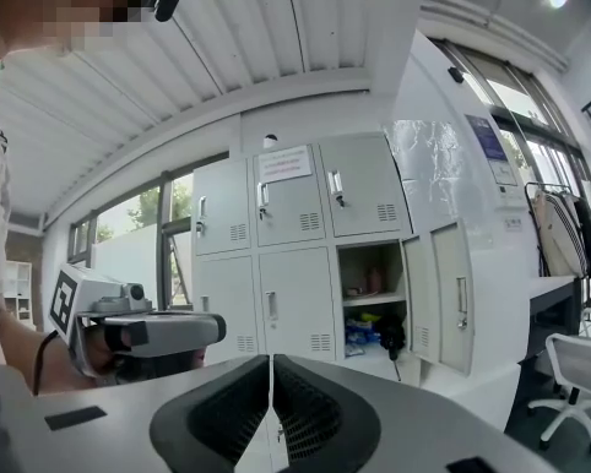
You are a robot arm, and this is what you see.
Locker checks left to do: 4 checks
Prompt: What's the as-the-crow-flies distance from the shelf at pixel <374, 298> to point <350, 338> in meters? Roughly is fine. Return JSON.
Response: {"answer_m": 0.24}

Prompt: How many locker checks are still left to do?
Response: 4 checks

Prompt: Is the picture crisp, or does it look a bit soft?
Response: It looks a bit soft, with fine details such as the writing on the notices blurred.

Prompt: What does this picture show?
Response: It shows a wide-angle view of grey metal lockers in a white room, seen from above a pair of dark gripper jaws.

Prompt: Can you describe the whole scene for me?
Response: A bank of pale grey metal lockers stands against the wall of a white room with windows on both sides. One lower compartment is open, showing a shelf with a few items inside, including something blue. Dark gripper jaws fill the bottom of the view, a person holding a device is at the left, and a white chair is at the right.

Prompt: How far from the point at pixel <389, 338> is the white paper notice at pixel <287, 164> in meters? Roughly is fine. Return JSON.
Response: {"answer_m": 0.83}

Prompt: i need the depth for the white paper notice at pixel <287, 164>
[meters] Roughly is fine. Return JSON.
Response: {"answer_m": 0.78}

